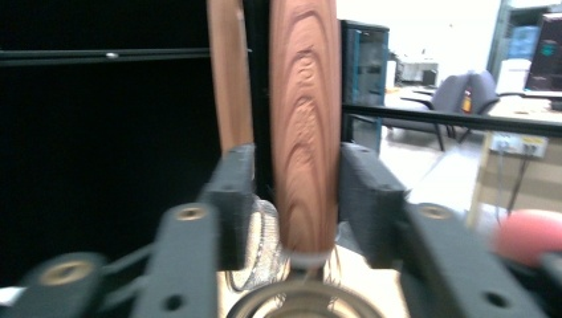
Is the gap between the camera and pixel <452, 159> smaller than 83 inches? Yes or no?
no
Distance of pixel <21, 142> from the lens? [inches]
34.4 inches
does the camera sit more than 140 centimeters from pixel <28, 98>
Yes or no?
no
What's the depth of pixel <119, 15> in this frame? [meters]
0.988 meters
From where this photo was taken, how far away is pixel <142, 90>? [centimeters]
109.6 centimeters
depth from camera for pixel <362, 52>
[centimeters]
155.1 centimeters
